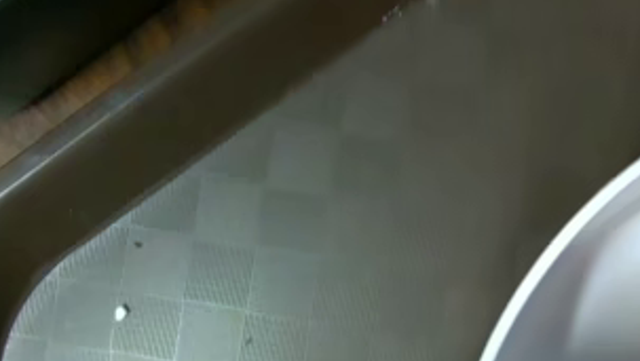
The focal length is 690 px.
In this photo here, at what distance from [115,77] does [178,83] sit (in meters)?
0.021

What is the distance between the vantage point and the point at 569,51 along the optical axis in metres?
0.128

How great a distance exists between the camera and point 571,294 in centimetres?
11.6

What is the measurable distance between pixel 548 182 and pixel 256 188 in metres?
0.056

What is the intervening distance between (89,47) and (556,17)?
87mm

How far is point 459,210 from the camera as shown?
130 mm

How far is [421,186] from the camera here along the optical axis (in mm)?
132

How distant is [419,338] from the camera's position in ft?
0.427

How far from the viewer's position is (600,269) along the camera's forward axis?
0.381ft

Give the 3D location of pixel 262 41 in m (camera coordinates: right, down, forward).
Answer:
(-0.009, -0.025, 0.130)

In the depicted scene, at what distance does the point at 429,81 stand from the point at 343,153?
22 mm

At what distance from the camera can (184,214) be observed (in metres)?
0.138

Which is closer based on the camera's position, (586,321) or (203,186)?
(586,321)

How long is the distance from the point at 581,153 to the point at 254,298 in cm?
6.9

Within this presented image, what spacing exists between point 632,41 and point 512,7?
0.079ft

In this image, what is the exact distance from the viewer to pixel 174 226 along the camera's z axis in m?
0.139

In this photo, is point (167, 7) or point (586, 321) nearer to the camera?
point (586, 321)

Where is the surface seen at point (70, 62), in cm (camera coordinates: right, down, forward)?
(-4.4, -2.1, 13.7)

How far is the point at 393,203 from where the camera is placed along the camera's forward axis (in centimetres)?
13.2

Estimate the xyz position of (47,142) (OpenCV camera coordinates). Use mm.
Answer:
(-47, -6, 131)
